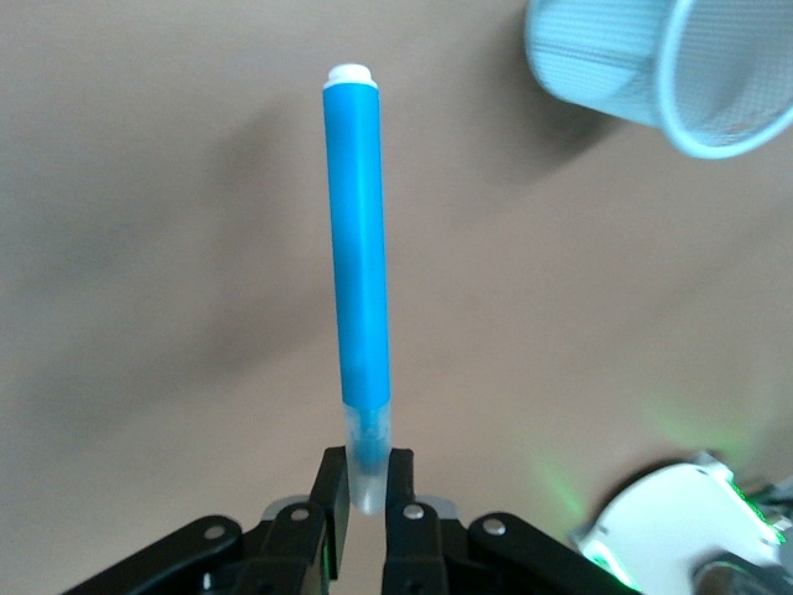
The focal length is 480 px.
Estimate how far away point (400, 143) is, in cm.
25.1
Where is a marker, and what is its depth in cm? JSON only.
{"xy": [357, 285], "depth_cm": 12.9}
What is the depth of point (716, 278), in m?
0.384
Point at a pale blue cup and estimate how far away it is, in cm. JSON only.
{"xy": [663, 73], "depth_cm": 16.6}
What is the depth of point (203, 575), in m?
0.102
